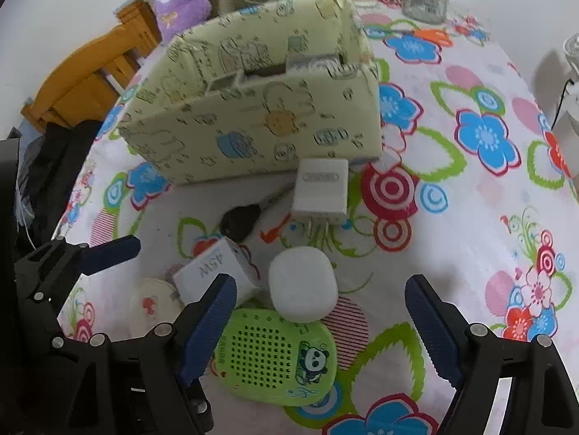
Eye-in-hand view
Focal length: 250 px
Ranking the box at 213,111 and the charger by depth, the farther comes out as the charger.
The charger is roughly 4 cm across.
